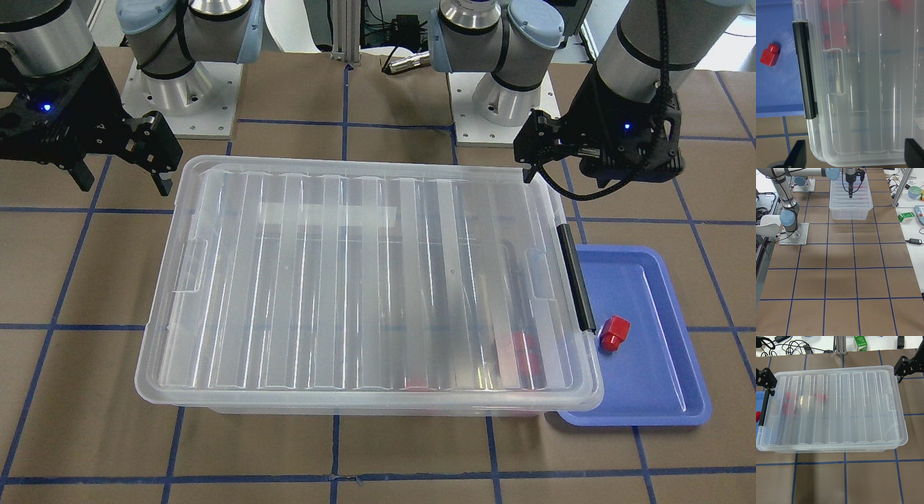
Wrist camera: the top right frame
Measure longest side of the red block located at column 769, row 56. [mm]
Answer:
61 mm
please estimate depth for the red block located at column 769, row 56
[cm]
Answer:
42.4 cm
